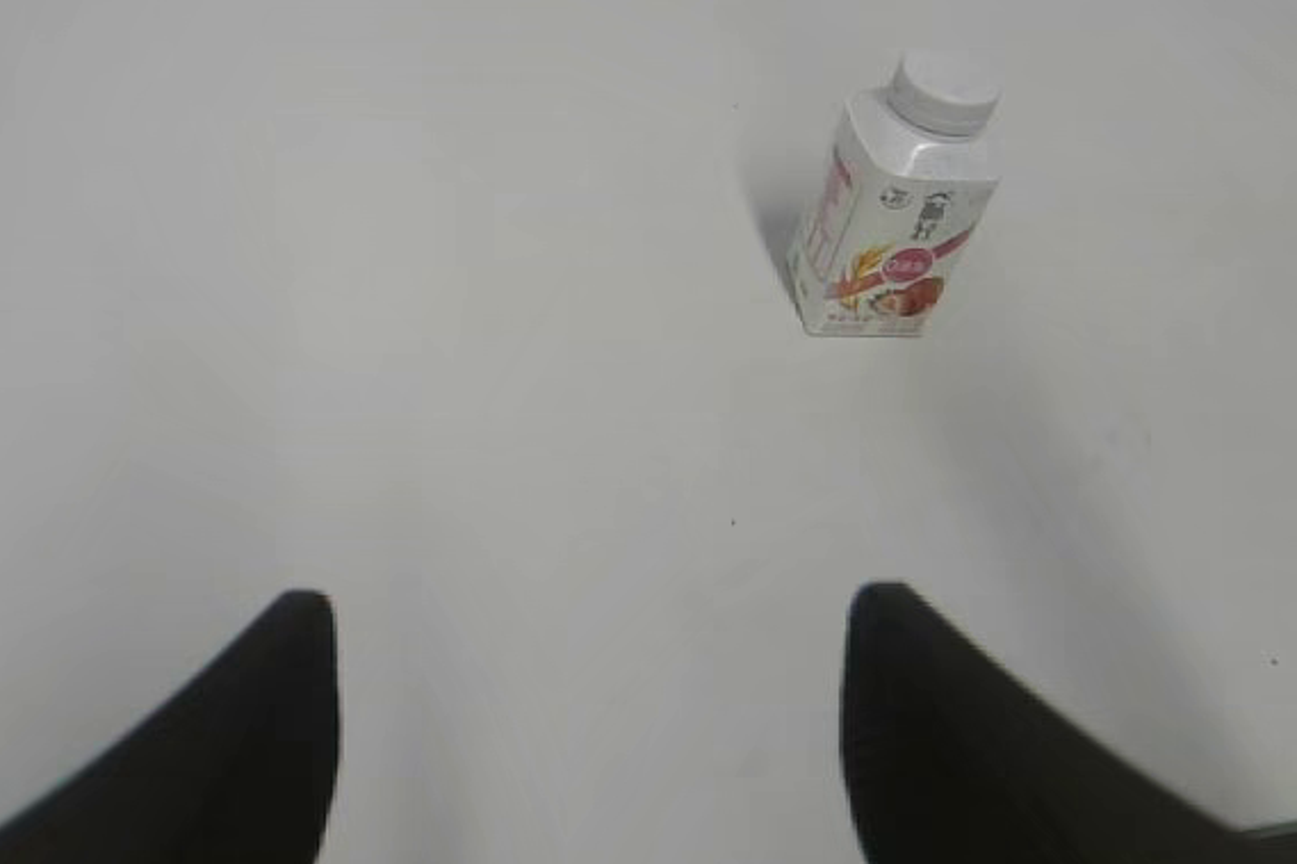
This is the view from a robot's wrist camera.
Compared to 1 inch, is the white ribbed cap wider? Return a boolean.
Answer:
True
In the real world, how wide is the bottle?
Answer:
2.3 inches or so.
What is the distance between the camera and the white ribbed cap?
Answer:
Depth: 15.9 inches.
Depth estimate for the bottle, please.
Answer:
I'd say 16.3 inches.
